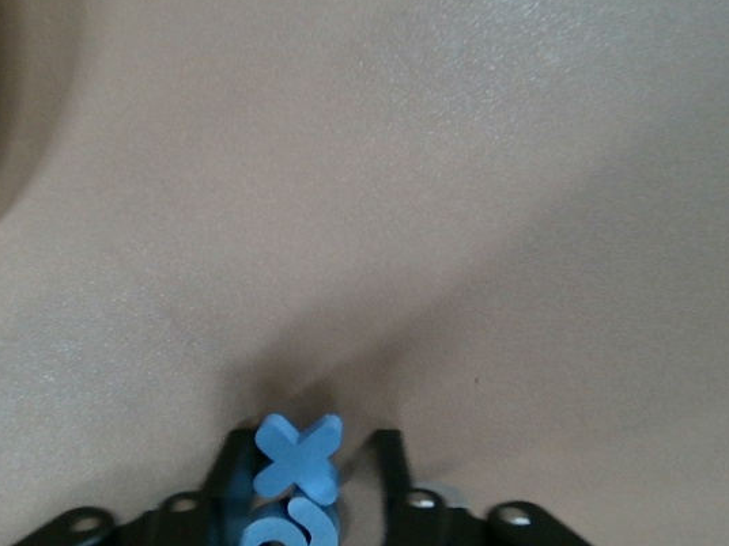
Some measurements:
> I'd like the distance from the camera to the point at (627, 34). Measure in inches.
5.6 in
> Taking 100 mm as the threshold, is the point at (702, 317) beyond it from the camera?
yes
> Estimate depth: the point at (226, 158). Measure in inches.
5.7 in
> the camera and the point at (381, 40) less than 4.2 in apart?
no
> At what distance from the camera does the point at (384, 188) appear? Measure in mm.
147 mm
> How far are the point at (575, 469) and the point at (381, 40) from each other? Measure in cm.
13.6 cm
